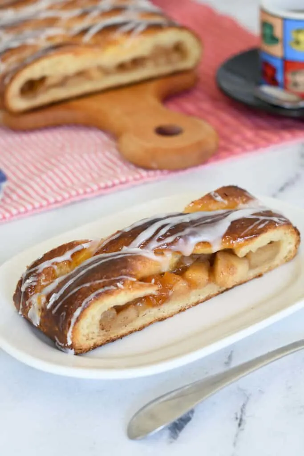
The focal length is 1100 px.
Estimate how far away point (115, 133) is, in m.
0.758
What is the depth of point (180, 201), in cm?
63.4
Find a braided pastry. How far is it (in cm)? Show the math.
Position in the image: (152, 268)
Endpoints: (20, 314), (289, 222)
Size in pixels = √((289 − 20)² + (314 − 222)²) = 284 px
Real size ≈ 14.2 cm
Distance = focal length × real size ÷ size in pixels = 1100 × 14.2 ÷ 284 = 55.0 cm
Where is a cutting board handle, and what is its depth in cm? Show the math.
Position in the image: (165, 138)
Endpoints: (112, 128), (216, 145)
Size in pixels = √((216 − 112)² + (145 − 128)²) = 105 px
Real size ≈ 6.8 cm
Distance = focal length × real size ÷ size in pixels = 1100 × 6.8 ÷ 105 = 71.2 cm
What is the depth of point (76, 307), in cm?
52.0
